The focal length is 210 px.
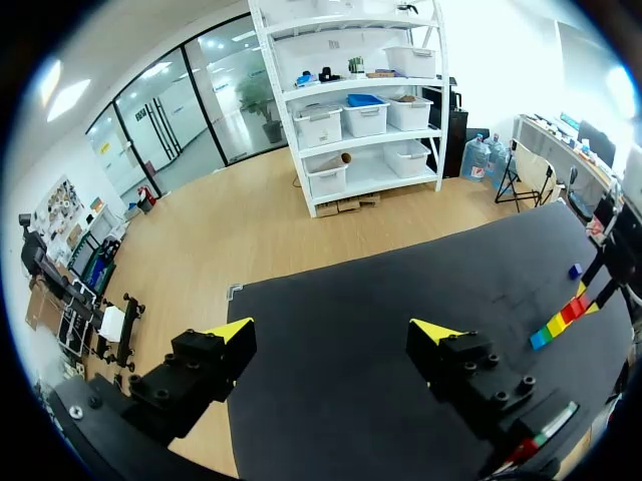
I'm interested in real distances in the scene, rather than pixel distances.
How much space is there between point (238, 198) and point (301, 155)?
1.086 metres

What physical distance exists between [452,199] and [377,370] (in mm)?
1685

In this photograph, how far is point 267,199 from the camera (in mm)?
1923

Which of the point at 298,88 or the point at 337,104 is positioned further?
the point at 337,104

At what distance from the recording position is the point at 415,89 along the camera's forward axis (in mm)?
1346

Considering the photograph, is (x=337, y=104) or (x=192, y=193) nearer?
(x=337, y=104)

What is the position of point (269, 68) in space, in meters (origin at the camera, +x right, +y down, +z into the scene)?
(-0.337, -0.976, 0.825)

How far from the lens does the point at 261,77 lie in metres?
1.846

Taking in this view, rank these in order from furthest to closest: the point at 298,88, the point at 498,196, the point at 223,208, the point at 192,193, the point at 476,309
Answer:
the point at 192,193 > the point at 223,208 > the point at 498,196 > the point at 298,88 > the point at 476,309

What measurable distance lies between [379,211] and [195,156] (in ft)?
9.077

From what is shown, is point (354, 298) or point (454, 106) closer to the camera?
point (354, 298)

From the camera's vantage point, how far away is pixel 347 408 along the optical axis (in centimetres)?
24.8

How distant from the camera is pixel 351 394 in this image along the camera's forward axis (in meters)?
0.263

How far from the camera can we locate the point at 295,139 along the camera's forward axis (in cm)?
118.4

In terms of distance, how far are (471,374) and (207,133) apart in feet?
10.740

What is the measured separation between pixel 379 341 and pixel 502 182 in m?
1.827

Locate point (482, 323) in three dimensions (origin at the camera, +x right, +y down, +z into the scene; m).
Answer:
(0.275, 0.142, 0.291)

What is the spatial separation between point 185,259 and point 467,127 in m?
3.075

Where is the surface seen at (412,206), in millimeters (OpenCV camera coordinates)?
(651, -301, 1561)

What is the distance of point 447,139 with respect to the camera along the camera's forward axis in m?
1.425

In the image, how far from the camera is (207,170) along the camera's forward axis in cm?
266.9

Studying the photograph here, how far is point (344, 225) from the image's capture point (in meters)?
1.545

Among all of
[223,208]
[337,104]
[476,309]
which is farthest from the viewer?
[223,208]
